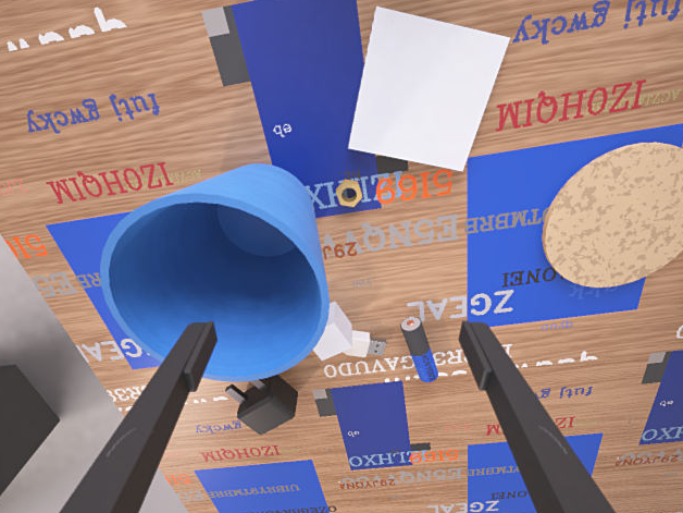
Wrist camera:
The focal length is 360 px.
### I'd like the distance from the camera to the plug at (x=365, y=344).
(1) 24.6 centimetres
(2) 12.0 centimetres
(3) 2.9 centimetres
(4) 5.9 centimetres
(1)

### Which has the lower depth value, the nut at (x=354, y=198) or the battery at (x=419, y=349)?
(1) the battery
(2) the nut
(2)

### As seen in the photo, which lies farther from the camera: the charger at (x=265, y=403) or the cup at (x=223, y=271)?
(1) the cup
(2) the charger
(2)

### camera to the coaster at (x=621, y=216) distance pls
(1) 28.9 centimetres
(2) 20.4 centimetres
(2)

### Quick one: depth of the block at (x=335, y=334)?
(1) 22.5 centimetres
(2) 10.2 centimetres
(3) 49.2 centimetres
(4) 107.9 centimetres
(1)

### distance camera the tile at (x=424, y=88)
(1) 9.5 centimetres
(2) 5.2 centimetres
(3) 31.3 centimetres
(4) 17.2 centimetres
(4)

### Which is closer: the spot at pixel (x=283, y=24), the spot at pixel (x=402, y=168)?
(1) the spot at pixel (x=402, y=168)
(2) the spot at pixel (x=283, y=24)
(2)

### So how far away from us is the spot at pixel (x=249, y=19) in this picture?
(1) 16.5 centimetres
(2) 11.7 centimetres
(1)

